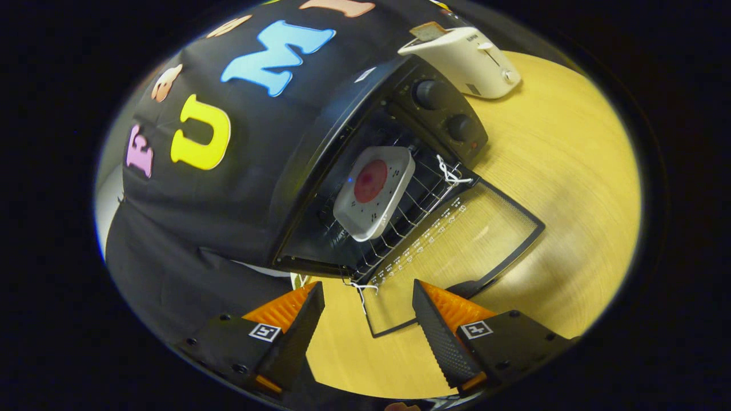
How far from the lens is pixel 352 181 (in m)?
0.34

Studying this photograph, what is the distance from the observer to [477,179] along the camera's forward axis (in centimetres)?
19.2

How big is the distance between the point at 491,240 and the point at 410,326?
7.08 inches

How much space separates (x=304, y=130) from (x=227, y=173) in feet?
1.17

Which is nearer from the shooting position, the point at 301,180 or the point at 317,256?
the point at 301,180

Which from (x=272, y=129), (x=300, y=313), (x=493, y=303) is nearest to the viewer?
(x=300, y=313)

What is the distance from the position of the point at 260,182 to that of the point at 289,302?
646mm

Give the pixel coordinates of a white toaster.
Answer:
(468, 60)

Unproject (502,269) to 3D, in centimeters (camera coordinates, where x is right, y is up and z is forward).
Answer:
(14.9, -8.0, 15.6)

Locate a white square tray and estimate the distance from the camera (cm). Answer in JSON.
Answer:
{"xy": [394, 165], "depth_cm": 26.3}

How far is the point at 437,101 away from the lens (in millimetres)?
147

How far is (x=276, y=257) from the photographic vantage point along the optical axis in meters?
0.21

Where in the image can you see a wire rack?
(411,211)

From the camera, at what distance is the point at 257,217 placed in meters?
0.69

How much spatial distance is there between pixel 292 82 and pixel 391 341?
2.617 feet

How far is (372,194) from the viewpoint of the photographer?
0.28 metres

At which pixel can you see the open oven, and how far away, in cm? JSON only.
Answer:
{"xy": [320, 171], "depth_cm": 16.6}

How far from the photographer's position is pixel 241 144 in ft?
1.61

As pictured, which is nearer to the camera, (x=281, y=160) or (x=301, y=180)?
(x=301, y=180)

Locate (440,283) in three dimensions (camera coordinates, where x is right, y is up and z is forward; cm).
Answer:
(9.2, -11.4, 21.2)

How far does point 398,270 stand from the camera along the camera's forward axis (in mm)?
278
